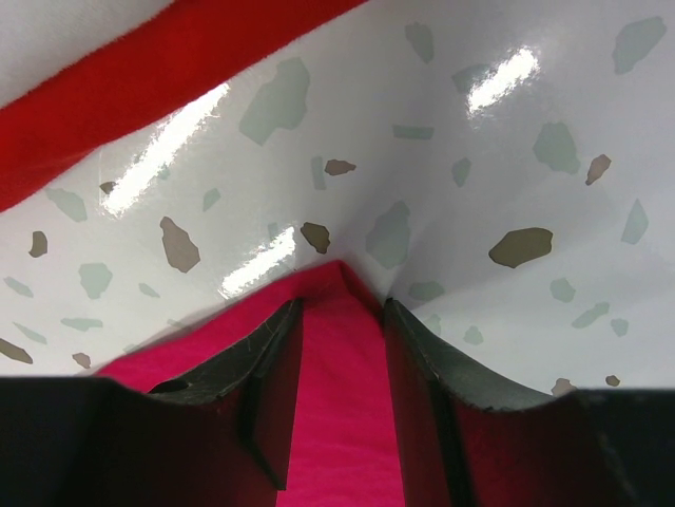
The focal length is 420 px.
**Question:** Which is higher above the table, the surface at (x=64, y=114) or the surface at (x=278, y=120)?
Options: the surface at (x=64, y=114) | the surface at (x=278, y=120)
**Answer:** the surface at (x=64, y=114)

